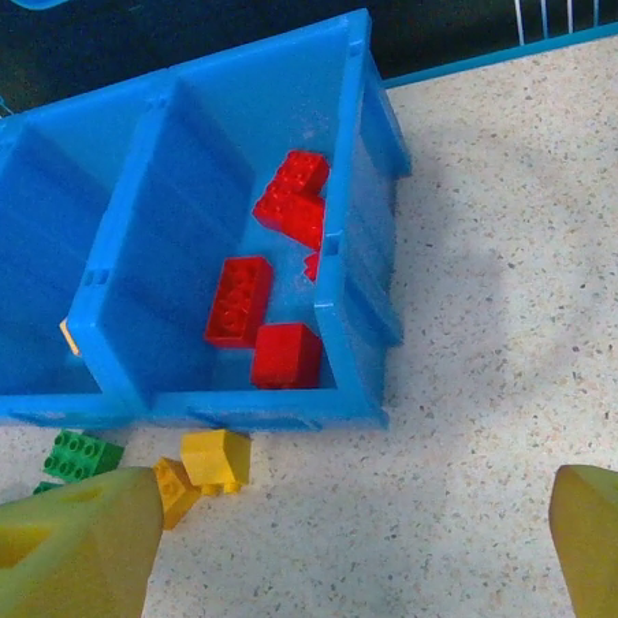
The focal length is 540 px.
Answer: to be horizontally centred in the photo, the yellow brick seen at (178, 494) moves right.
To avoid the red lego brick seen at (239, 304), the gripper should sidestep right.
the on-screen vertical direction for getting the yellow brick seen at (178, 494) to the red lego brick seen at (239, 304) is up
